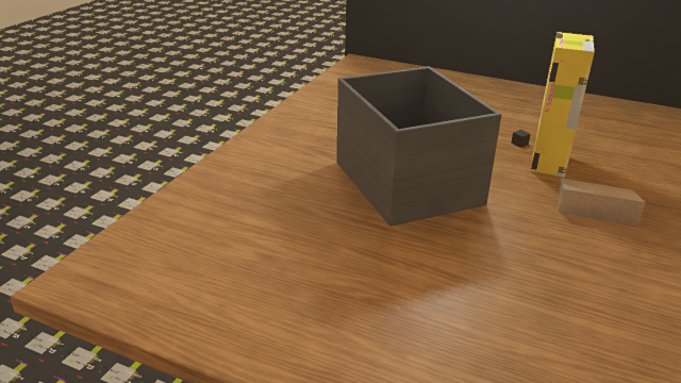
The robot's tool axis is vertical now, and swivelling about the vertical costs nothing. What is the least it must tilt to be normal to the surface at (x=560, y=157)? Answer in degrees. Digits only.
90
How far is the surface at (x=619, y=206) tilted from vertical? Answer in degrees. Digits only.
0
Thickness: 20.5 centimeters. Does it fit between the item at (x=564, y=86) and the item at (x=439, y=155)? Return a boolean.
false
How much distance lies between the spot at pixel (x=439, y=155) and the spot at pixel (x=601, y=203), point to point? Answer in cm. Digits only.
28.3
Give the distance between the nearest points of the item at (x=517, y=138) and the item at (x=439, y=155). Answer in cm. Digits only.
17.9
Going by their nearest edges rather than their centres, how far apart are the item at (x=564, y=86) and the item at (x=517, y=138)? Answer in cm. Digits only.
2.2
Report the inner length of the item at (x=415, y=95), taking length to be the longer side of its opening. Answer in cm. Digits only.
21.4
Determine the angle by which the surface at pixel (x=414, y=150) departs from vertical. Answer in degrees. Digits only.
0
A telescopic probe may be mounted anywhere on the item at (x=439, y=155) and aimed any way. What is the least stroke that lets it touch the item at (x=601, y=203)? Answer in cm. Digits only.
11.7
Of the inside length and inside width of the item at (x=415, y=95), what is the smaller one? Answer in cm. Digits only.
16.9
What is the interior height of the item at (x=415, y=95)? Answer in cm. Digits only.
16.0
